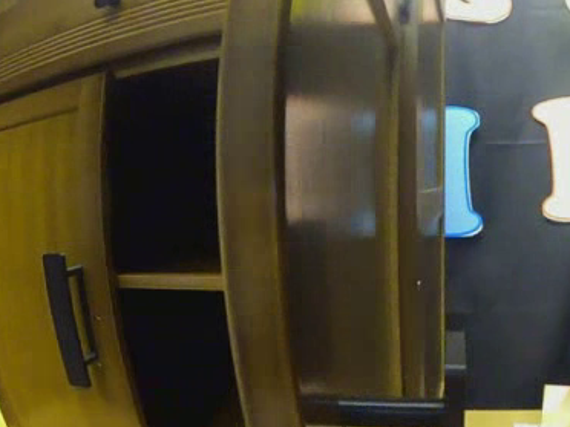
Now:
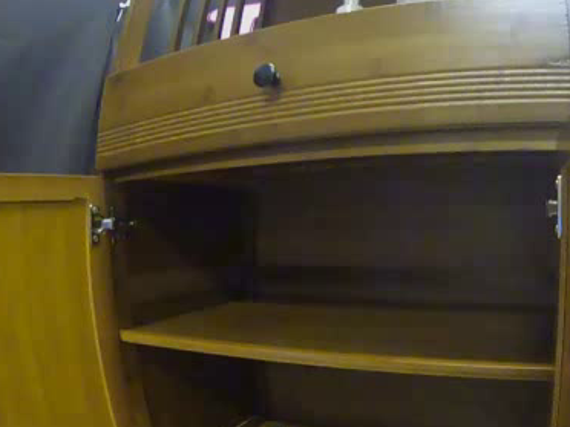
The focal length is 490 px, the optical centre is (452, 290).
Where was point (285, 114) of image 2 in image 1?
[122, 31]
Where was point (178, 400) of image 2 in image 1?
hidden
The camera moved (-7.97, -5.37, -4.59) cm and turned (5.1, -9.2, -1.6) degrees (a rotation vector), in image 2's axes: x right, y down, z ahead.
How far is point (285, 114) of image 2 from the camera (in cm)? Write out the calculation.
Match in image 1: (122, 31)
Lens distortion: too large to triangulate
Estimated depth ≈ 42.2 cm
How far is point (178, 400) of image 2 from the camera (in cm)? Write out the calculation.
Match in image 1: hidden, so can't triangulate
Estimated depth ≈ 65.4 cm
